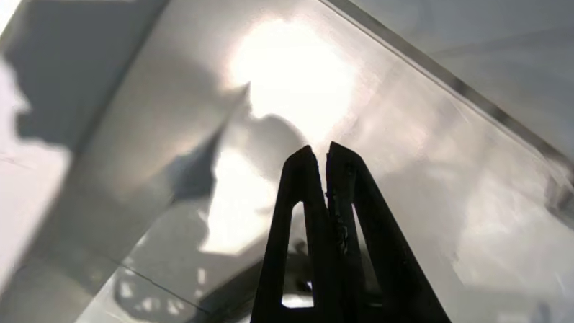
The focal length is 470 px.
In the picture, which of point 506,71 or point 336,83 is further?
point 336,83

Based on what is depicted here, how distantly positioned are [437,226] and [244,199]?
1.449ft

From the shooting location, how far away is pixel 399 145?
3.413ft

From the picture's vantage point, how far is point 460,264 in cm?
105.9

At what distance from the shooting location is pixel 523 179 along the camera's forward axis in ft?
3.427

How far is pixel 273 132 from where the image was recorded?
1.014m

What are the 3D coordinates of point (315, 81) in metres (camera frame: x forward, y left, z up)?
(1.016, -0.061, 0.172)

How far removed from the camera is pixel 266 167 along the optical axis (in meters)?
1.002

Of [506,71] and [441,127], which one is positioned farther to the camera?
[441,127]

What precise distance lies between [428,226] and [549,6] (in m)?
0.694

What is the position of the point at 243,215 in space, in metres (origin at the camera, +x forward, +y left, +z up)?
(0.976, 0.091, -0.112)

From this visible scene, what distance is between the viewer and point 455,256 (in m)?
1.058

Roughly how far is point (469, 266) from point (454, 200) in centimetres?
16.0

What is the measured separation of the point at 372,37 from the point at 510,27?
0.489m

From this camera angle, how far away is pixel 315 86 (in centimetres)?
101.8

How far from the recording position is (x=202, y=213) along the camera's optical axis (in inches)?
37.84

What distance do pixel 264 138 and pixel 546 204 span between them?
0.654 meters

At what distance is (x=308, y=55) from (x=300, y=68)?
3.3 cm

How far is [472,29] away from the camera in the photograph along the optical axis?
0.614 metres

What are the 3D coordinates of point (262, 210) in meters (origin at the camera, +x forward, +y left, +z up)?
(0.973, 0.052, -0.102)
